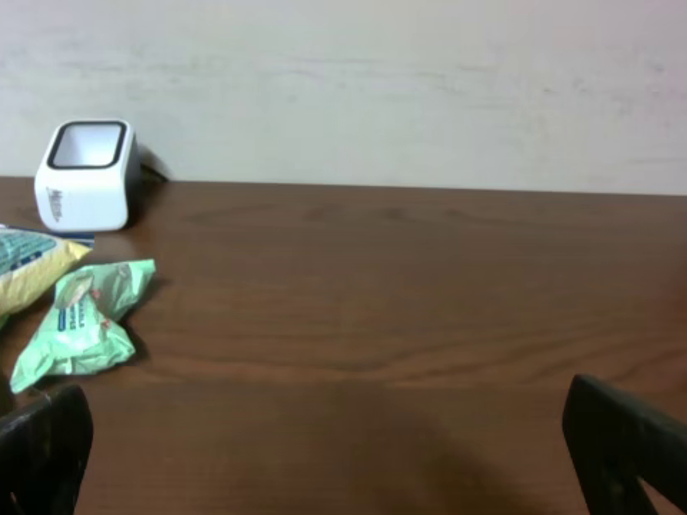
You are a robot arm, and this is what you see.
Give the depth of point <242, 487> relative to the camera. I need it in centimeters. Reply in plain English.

It's 24.9 cm away.

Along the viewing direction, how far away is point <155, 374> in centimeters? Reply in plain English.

About 31.5 cm.

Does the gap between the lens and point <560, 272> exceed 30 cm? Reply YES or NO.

YES

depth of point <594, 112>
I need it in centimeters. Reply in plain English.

Point <594, 112> sits about 58.1 cm away.

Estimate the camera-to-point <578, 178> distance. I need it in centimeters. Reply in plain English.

Close to 62.6 cm.

